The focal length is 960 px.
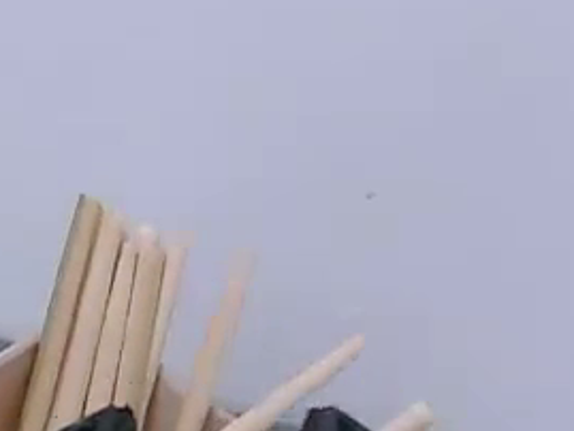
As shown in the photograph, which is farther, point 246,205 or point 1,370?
point 246,205

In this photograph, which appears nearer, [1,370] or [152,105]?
[1,370]

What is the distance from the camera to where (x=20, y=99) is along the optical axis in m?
0.422

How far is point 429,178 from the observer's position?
434mm

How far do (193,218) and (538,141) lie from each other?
0.156m

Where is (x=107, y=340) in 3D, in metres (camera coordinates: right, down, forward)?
(-0.039, 0.027, 0.209)

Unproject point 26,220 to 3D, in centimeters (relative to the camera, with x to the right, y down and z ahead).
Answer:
(-12.3, 0.2, 44.8)

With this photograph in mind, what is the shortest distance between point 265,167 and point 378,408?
0.143 m

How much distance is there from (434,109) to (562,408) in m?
0.172

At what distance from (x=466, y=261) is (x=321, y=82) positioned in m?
0.110

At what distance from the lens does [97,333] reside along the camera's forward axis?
0.685ft

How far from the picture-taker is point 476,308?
462 millimetres

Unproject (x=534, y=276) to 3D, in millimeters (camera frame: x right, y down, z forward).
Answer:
(114, 28, 454)

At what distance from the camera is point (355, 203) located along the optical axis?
0.441 metres

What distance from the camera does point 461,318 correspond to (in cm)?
46.5

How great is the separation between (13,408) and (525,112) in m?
0.278

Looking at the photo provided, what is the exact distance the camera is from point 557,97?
0.417m

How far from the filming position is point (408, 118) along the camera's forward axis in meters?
0.423

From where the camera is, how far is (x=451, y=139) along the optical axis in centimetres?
42.6

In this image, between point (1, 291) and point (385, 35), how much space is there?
220 mm
